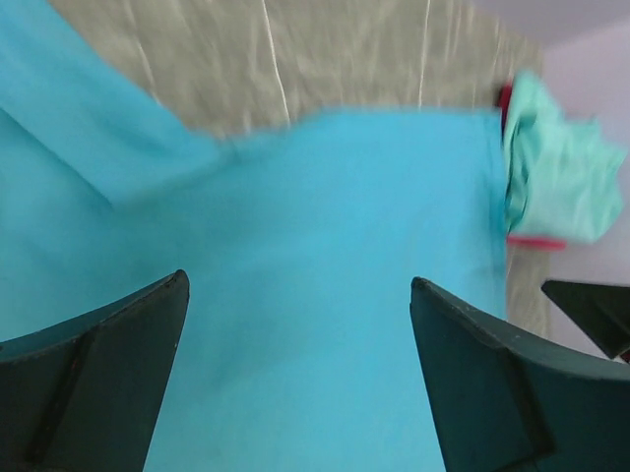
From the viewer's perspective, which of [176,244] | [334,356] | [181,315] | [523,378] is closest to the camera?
[523,378]

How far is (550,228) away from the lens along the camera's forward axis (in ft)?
1.67

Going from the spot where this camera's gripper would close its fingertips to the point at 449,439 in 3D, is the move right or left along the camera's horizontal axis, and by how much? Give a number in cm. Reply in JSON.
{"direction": "right", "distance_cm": 4.3}

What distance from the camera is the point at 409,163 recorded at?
1.288 ft

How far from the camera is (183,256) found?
24.1 centimetres

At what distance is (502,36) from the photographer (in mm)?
536

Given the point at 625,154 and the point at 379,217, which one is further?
the point at 625,154

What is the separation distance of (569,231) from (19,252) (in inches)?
23.91

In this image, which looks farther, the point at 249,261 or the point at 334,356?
the point at 334,356

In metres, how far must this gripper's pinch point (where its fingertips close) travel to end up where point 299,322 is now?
0.16

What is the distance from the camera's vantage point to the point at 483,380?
3.34 inches

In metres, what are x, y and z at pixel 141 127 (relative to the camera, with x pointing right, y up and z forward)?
(-0.101, 0.065, 0.224)

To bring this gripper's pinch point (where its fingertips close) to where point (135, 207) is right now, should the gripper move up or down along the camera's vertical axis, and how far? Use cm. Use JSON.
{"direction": "up", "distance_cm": 3.5}

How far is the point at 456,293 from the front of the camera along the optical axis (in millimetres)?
455

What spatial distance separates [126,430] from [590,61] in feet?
2.57

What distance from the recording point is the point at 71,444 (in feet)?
0.26

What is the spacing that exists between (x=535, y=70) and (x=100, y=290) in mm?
699

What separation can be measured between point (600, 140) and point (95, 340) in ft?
2.31

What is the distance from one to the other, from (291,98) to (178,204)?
0.12 m

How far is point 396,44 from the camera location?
0.38m

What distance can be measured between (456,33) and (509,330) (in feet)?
1.53

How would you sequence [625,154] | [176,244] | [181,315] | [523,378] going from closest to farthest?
1. [523,378]
2. [181,315]
3. [176,244]
4. [625,154]

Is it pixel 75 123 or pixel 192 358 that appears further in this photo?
pixel 192 358

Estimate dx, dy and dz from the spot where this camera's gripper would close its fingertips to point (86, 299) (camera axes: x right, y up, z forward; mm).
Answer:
(-116, -15, 56)

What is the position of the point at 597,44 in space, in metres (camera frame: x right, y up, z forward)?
(0.448, 0.307, 0.603)

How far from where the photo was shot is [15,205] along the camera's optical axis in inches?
7.31

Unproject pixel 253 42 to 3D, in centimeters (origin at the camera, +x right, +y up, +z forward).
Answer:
(-4.3, 14.0, 27.3)
